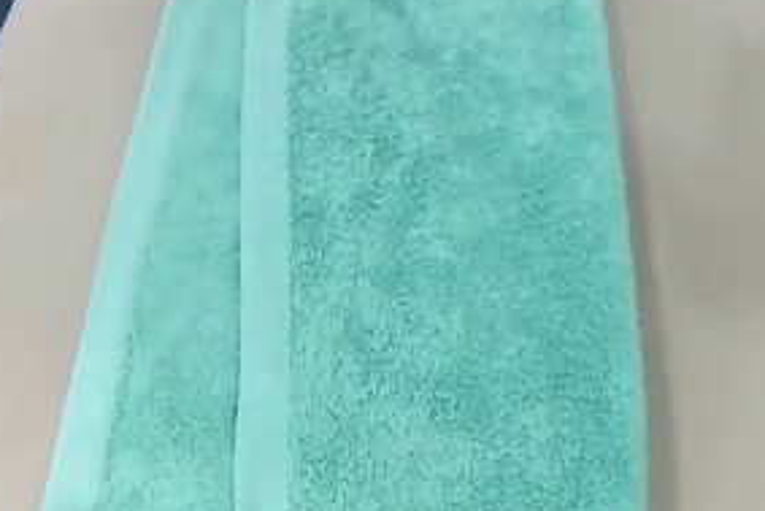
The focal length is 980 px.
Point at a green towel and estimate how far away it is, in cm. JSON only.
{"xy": [360, 363], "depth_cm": 33.4}
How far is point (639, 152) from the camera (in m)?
0.368
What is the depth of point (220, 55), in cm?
39.1
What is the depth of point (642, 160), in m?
0.366
